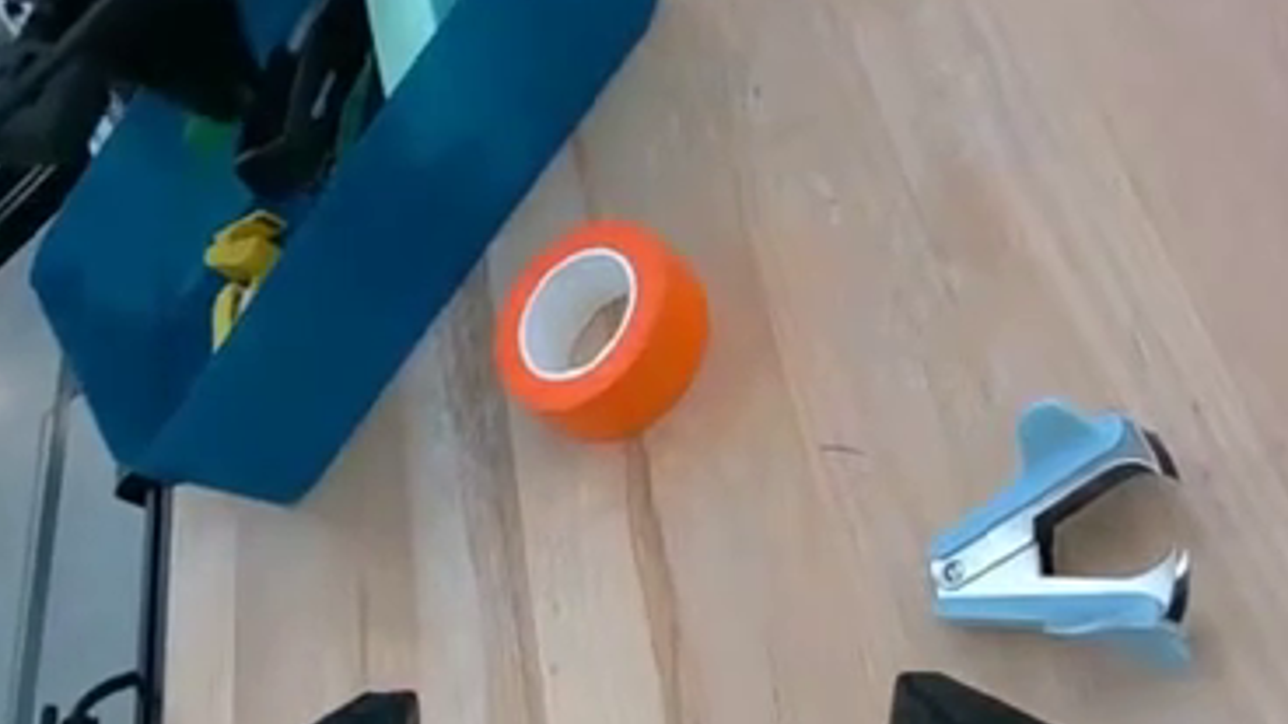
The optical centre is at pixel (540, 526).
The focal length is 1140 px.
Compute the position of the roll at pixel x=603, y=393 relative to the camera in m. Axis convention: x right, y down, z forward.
[0.017, -0.038, 0.319]
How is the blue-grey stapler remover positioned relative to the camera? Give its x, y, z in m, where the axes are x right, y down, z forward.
[0.096, 0.012, 0.237]
